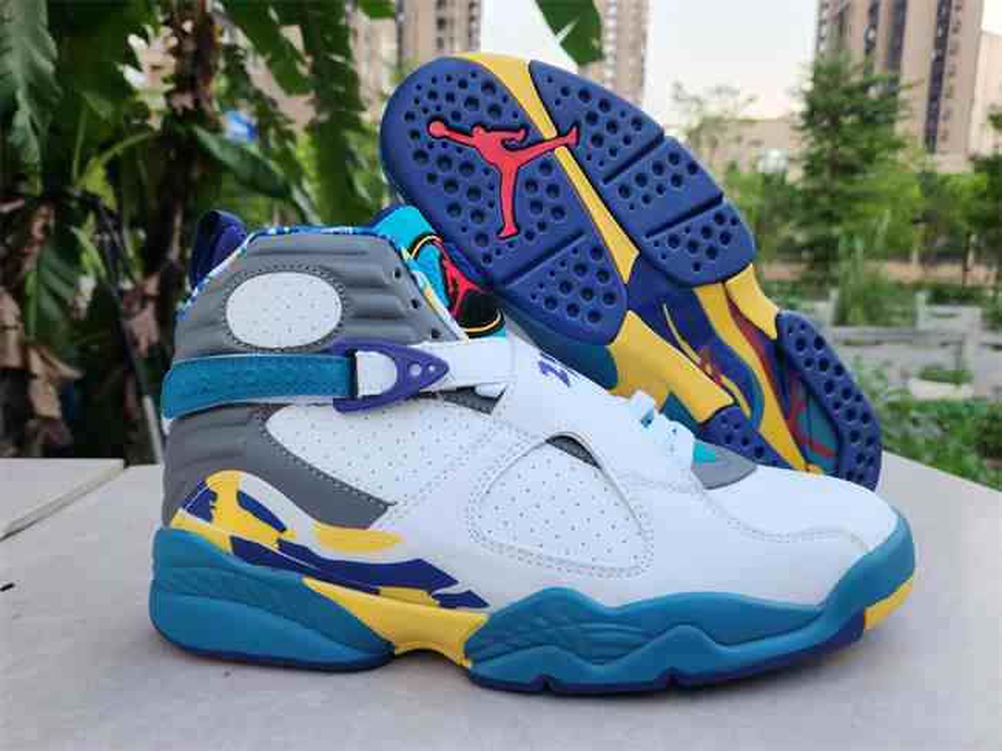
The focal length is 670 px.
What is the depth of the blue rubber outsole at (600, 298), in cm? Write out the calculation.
Opposite edges: (441, 56), (875, 488)
Physical size across the line of sight ~ 35.0 cm
Apparent size = sqrt((875 - 441)**2 + (488 - 56)**2) = 612 px
Depth = focal length * physical size / apparent size = 670 * 35.0 / 612 = 38.3 cm
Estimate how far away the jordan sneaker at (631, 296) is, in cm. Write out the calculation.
Opposite edges: (430, 61), (872, 487)
Physical size across the line of sight ~ 35.1 cm
Apparent size = sqrt((872 - 430)**2 + (487 - 61)**2) = 614 px
Depth = focal length * physical size / apparent size = 670 * 35.1 / 614 = 38.3 cm
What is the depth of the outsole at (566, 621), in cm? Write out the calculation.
Opposite edges: (150, 592), (897, 592)
Physical size across the line of sight ~ 30.1 cm
Apparent size = 897 - 150 = 747 px
Depth = focal length * physical size / apparent size = 670 * 30.1 / 747 = 27.0 cm
